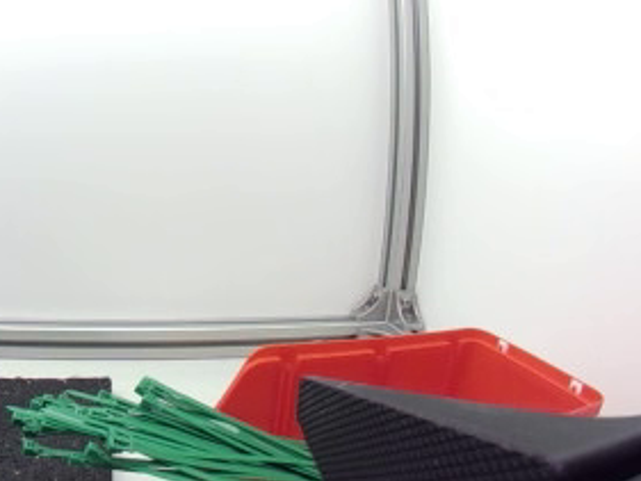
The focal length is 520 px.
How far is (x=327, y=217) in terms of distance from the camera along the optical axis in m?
0.674

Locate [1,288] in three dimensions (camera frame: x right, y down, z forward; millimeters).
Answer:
(-376, 58, 532)

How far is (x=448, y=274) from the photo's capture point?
615 millimetres

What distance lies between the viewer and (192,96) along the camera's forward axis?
0.586 metres

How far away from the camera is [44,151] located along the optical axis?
0.529 meters

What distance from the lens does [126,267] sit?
1.930 ft

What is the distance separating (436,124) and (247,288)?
318 mm

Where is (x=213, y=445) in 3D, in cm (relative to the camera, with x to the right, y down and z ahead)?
(-5.7, 12.0, 28.3)

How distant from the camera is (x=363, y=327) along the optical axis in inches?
26.29

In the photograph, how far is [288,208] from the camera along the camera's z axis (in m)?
0.652

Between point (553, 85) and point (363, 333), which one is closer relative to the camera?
point (553, 85)

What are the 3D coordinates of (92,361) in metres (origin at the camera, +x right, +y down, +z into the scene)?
(-0.252, 0.139, 0.533)

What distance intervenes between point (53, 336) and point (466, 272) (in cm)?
47.8

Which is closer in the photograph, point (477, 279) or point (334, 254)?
point (477, 279)

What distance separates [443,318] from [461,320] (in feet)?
0.117

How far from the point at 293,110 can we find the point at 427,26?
8.46 inches

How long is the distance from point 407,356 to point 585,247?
0.649 ft

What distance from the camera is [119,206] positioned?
57.4cm

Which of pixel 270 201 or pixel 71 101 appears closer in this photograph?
pixel 71 101

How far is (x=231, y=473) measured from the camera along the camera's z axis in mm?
269

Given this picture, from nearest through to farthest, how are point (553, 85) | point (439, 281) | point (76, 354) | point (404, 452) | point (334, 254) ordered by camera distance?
point (404, 452), point (553, 85), point (76, 354), point (439, 281), point (334, 254)

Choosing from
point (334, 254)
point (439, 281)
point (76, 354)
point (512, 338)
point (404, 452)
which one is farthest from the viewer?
point (334, 254)

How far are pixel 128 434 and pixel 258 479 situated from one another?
0.263ft
